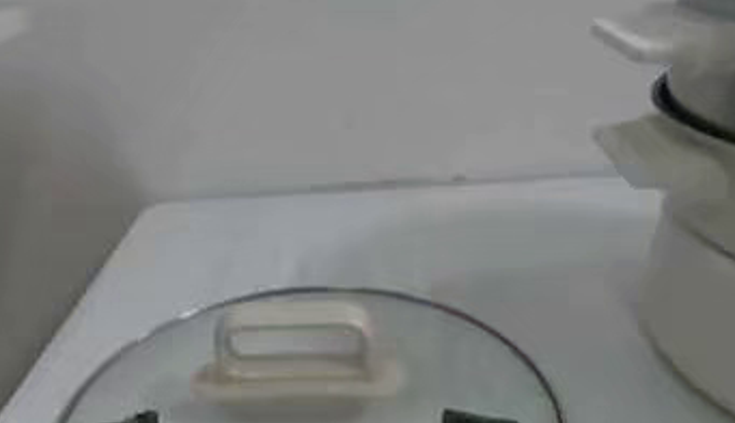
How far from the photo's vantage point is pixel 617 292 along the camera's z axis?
509 mm

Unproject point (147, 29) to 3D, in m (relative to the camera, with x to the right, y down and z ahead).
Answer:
(-0.209, -0.173, 0.660)

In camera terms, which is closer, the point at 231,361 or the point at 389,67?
the point at 231,361

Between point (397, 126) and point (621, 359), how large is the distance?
0.337m

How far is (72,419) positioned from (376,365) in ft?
0.598

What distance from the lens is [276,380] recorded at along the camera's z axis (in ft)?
1.238

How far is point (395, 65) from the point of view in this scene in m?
0.681

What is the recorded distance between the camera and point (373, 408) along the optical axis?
0.394 m

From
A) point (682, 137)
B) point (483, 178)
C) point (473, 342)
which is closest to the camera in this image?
point (682, 137)

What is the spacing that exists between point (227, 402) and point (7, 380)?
0.534 metres

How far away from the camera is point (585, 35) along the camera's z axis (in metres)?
0.677

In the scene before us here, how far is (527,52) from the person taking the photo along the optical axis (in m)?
0.681

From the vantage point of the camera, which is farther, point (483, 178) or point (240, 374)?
point (483, 178)

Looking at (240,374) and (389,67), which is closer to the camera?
(240,374)

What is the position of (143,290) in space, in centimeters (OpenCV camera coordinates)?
(-17.6, 6.1, 53.6)

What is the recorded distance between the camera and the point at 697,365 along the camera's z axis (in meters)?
0.384

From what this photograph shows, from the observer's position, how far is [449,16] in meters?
0.667

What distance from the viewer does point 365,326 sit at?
1.202 feet

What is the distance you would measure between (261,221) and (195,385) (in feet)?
0.926

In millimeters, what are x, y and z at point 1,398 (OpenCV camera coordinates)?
(-447, 227, 798)

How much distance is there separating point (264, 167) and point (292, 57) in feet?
0.368

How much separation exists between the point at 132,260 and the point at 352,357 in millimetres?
288

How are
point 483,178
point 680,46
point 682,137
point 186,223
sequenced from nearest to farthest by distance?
point 680,46 < point 682,137 < point 186,223 < point 483,178
